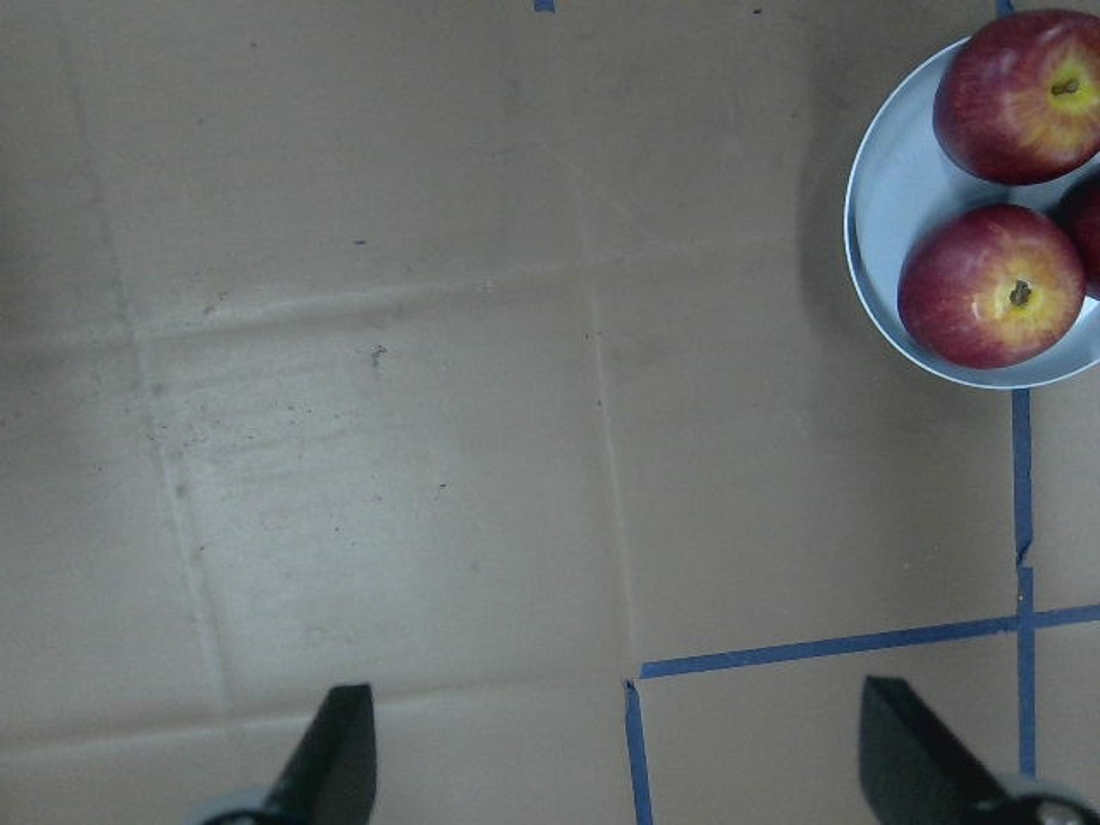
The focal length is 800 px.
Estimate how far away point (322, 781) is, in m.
0.115
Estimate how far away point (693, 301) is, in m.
0.437
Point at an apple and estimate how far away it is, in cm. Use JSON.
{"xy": [990, 287], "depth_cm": 36.6}
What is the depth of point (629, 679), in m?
0.476
